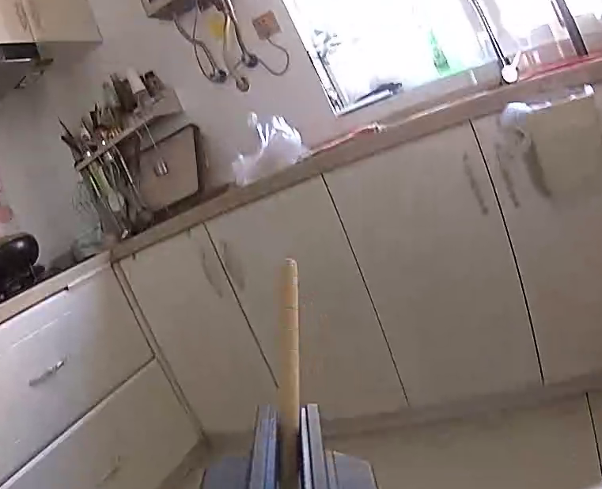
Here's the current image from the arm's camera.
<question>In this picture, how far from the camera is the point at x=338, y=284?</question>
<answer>1223 millimeters</answer>
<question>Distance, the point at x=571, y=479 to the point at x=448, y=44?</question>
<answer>1330 millimeters</answer>
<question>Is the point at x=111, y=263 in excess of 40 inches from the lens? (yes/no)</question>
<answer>Yes</answer>
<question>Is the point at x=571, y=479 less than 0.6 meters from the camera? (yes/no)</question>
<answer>No</answer>
